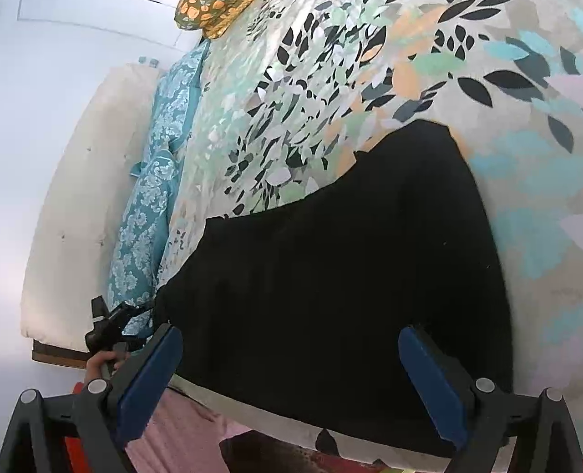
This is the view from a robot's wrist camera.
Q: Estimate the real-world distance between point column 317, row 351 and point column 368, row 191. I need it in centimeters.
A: Approximately 11.9 cm
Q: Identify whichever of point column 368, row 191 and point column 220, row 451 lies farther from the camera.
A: Point column 220, row 451
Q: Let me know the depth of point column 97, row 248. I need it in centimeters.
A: Approximately 92.9 cm
